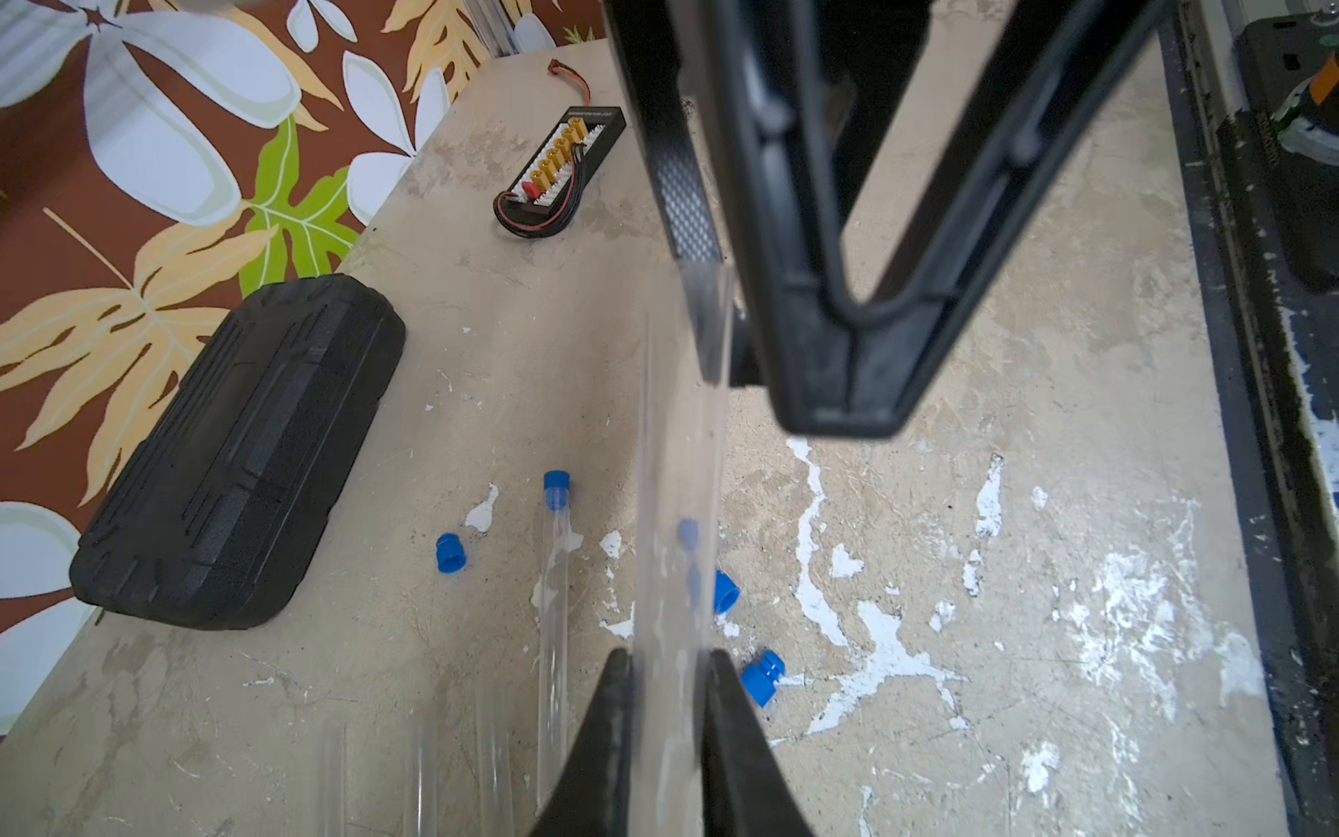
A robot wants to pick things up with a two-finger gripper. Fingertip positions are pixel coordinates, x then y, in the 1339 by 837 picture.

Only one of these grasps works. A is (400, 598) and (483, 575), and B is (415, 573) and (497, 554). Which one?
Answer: B

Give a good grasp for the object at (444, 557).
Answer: [[433, 561], [480, 547]]

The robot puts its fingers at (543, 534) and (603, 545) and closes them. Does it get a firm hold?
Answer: No

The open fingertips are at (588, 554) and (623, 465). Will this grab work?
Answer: No

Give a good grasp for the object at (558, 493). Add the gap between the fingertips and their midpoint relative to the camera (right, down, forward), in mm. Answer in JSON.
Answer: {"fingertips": [[538, 492], [584, 494]], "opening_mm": 33, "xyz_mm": [-68, 48, 299]}

